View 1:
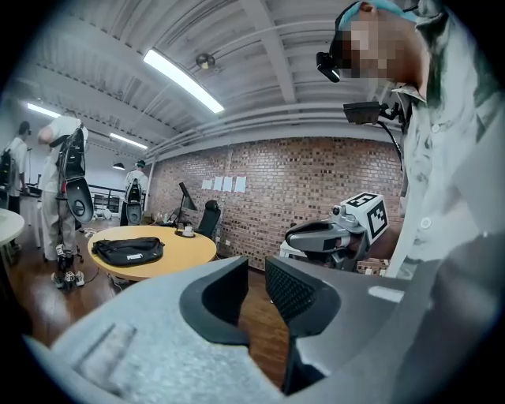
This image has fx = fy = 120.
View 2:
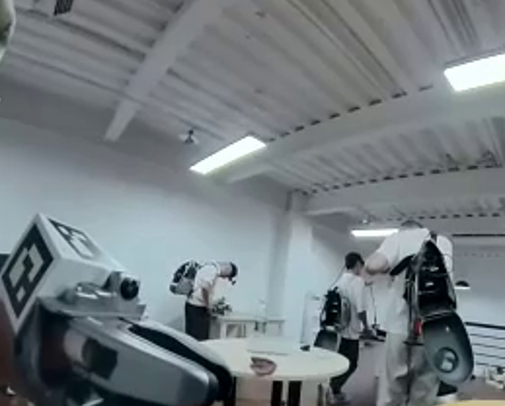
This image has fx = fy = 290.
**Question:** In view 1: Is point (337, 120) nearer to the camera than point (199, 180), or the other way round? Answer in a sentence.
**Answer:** That would be point (337, 120).

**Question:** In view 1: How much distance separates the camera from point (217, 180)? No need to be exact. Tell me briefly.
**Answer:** Around 2.5 m.

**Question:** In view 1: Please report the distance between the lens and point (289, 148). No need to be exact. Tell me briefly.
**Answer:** Depth: 1.9 m.

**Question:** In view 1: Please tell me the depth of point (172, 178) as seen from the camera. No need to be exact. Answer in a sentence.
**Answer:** It's roughly 3.3 m from the lens.

